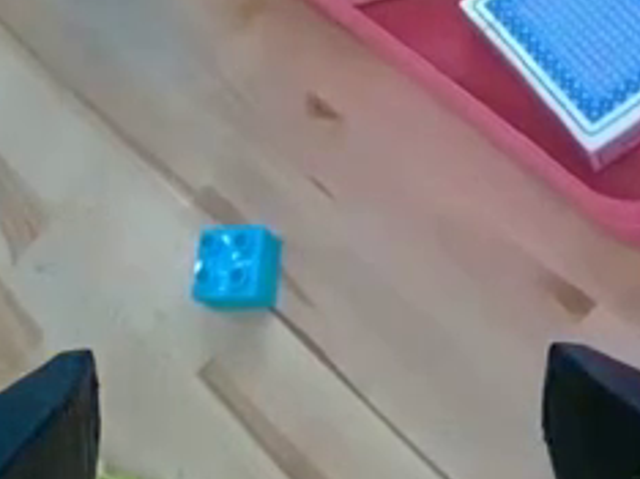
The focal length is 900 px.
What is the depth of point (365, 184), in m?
0.392
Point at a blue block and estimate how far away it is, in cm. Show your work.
Pixel: (239, 266)
Opposite edges: (195, 268), (280, 268)
Apparent size = 280 - 195 = 85 px
Physical size ≈ 3.7 cm
Depth = focal length * physical size / apparent size = 900 * 3.7 / 85 = 39.2 cm
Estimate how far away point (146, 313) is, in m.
0.423
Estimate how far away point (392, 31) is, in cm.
41.1
